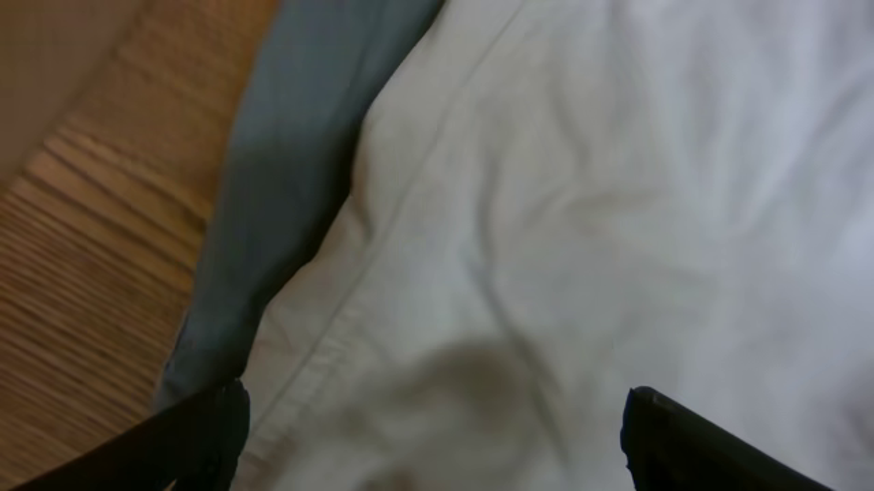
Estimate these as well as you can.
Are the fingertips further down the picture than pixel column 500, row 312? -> yes
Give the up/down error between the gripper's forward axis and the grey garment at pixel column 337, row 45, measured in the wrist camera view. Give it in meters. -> 0.07 m up
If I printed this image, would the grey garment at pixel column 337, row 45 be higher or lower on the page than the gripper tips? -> higher
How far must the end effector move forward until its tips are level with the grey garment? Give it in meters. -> 0.09 m
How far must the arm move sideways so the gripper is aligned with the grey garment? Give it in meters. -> 0.03 m to the left
